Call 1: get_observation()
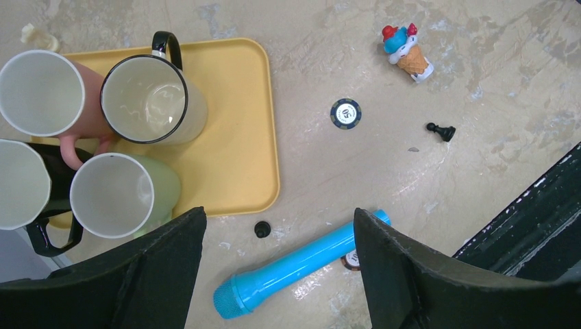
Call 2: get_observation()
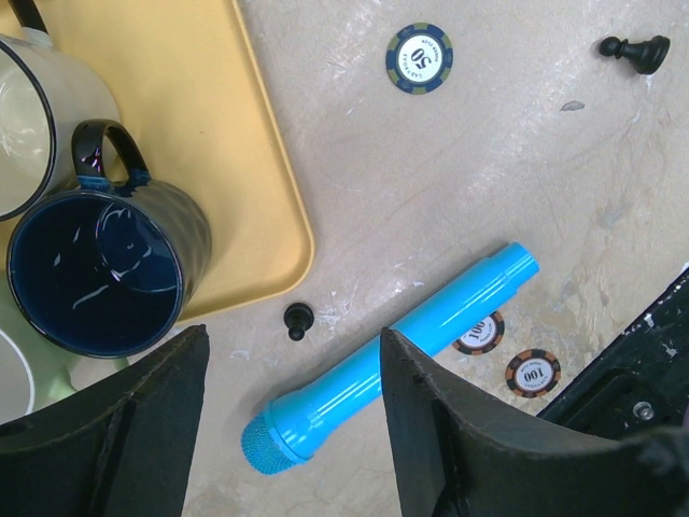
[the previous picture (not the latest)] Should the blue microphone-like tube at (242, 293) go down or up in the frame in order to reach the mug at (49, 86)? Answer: up
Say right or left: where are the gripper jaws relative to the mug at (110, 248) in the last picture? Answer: right
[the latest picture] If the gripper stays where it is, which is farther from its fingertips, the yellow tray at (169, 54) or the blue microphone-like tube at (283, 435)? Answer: yellow tray
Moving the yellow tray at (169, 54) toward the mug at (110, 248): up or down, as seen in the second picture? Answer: down
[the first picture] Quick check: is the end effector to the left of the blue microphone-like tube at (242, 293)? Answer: no
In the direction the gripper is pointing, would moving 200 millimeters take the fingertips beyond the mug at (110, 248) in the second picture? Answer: yes
